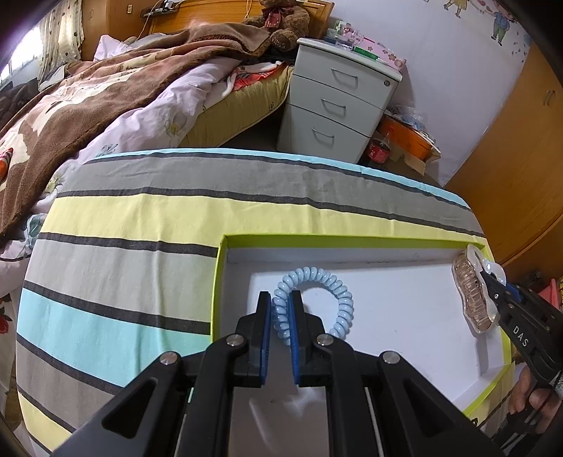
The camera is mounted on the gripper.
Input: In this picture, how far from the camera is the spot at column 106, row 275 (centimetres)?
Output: About 11.7 centimeters
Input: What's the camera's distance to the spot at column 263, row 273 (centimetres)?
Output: About 14.0 centimeters
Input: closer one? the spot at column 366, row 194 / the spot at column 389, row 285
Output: The spot at column 389, row 285
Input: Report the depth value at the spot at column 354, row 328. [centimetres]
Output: About 13.1 centimeters
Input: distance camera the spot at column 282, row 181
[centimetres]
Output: About 18.8 centimeters
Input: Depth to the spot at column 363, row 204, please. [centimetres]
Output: About 19.6 centimeters
